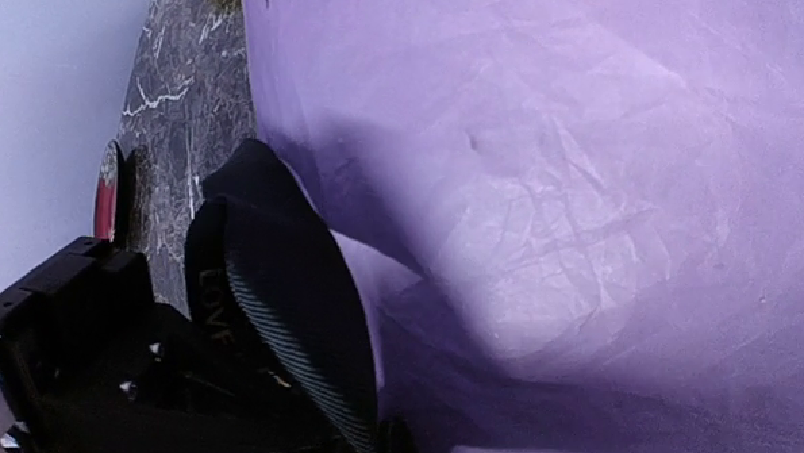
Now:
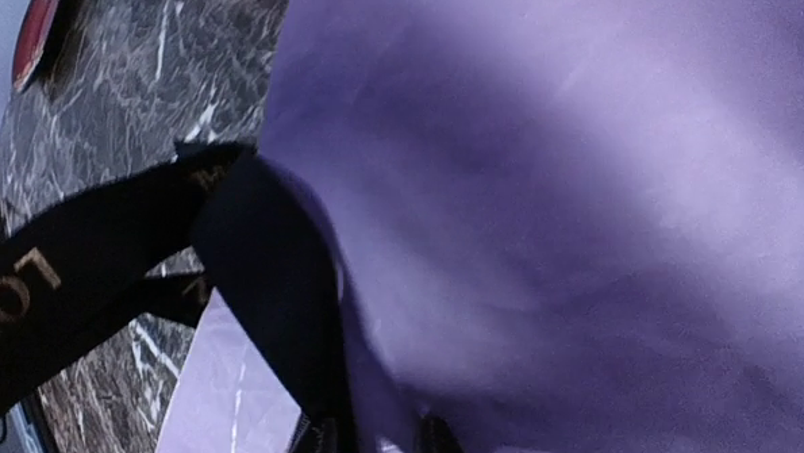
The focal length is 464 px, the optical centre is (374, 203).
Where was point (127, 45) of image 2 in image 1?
[171, 215]
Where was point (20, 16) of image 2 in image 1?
[92, 204]
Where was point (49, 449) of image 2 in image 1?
out of view
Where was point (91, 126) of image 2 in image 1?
[160, 282]
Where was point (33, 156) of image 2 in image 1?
hidden
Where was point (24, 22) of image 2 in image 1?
[96, 208]
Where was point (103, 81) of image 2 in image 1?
[162, 246]
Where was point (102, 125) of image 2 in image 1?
[167, 280]
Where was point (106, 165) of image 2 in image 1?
hidden
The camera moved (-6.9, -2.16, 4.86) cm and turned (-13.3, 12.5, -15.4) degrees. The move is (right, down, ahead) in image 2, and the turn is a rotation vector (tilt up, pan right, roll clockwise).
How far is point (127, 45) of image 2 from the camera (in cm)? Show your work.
Match in image 1: (171, 215)
Lens distortion: too large to triangulate
Estimated depth ≈ 25.2 cm
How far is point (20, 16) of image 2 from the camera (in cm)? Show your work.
Match in image 1: (92, 204)
Lens distortion: too large to triangulate
Estimated depth ≈ 42.8 cm
